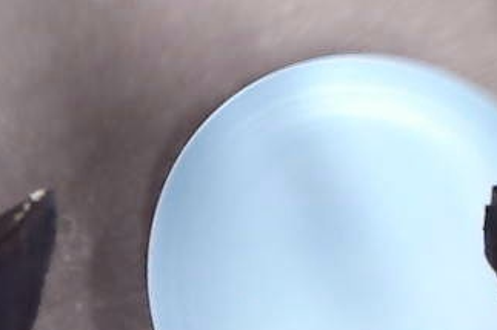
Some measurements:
1. Tell me the sideways distance I'd have to cover to line up with the plate located at (x=326, y=297). A rough figure will do. Tell me briefly.
Maybe 1 in right.
2. How far does the hand have to reach forward to get level with the plate located at (x=326, y=297)? A rough figure will do. Answer in a sentence.
The plate located at (x=326, y=297) is 6 in ahead.
3. I'm the arm. In my wrist camera, how far is the plate located at (x=326, y=297) above or below where I'm pointing? A rough figure will do. Tell me briefly.
About 5 in down.
